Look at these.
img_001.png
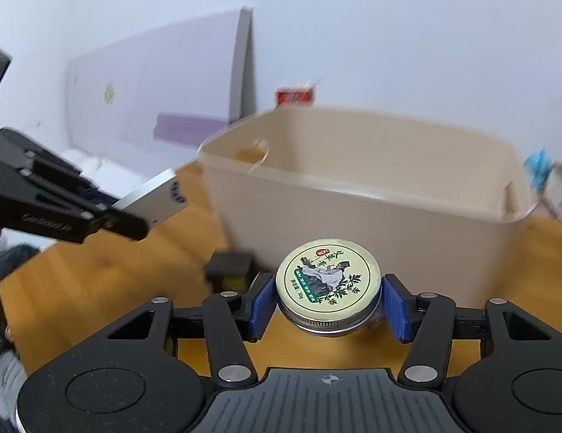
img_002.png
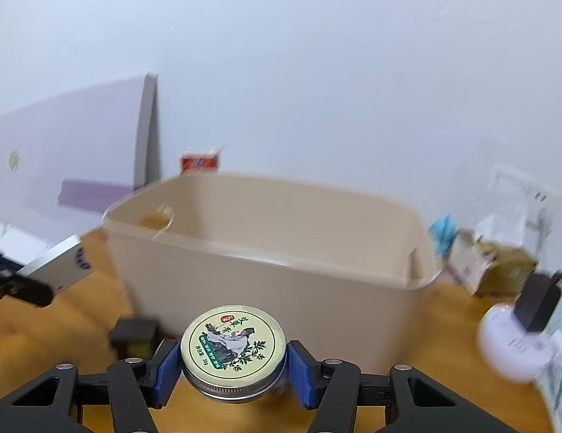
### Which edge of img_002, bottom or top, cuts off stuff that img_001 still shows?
bottom

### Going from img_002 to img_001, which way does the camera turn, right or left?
left

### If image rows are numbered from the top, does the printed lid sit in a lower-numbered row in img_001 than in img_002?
yes

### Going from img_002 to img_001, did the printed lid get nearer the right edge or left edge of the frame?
right edge

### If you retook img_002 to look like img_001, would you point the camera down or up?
down

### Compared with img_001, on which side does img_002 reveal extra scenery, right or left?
right

